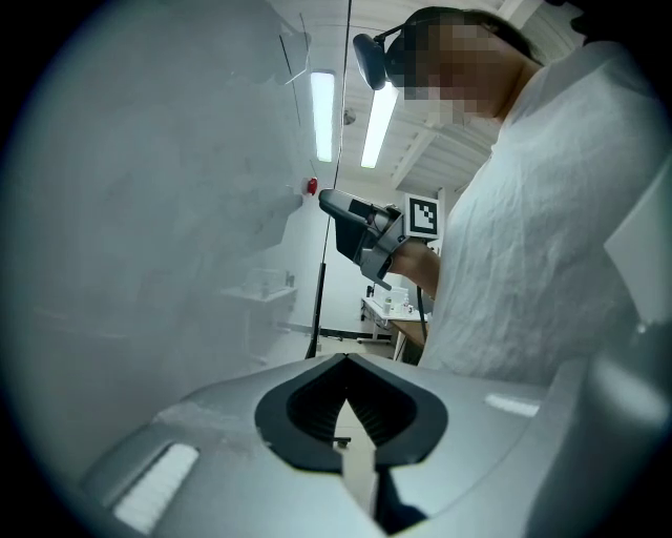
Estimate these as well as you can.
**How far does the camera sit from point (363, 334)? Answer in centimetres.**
Approx. 247.7 centimetres.

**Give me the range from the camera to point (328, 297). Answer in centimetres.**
Approx. 242.2 centimetres.

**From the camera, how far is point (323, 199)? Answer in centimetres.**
Approx. 21.9 centimetres.

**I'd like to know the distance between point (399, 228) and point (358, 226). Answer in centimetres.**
Approx. 6.3 centimetres.

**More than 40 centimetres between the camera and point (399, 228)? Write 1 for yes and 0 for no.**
0

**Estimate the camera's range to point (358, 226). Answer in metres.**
Approx. 0.243 metres.

